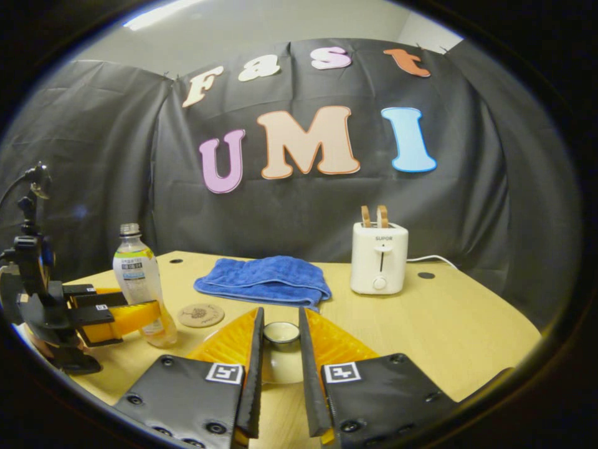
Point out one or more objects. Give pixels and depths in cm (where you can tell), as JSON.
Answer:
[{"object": "table", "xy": [445, 330]}, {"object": "bottle", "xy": [138, 274], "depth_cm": 17.3}, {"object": "round coaster", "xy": [200, 315], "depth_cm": 30.8}, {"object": "folded blue towel", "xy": [264, 280], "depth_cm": 43.7}, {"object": "white toaster", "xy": [379, 259], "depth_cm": 40.3}]

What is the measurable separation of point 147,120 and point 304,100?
985 millimetres

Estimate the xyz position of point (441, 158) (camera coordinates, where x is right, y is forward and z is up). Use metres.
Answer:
(0.510, 0.544, 0.265)

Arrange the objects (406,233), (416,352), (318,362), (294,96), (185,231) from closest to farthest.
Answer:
1. (318,362)
2. (416,352)
3. (406,233)
4. (294,96)
5. (185,231)

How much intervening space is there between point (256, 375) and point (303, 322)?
0.200ft

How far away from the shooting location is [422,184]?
0.592 m

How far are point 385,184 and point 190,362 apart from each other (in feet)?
2.405

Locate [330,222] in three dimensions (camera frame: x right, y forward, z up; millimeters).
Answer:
(117, 734, 9)

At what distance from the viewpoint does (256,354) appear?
8.0cm

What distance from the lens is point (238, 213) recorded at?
32.37 inches

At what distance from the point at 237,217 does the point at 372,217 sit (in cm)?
55.0

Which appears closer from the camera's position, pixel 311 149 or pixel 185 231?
pixel 311 149

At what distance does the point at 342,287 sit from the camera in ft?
1.587

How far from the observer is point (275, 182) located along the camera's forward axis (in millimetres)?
765

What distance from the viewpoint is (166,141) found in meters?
0.880

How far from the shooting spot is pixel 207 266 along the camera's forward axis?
0.643 meters

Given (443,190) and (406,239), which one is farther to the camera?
(443,190)

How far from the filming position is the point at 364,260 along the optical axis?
41.9 cm
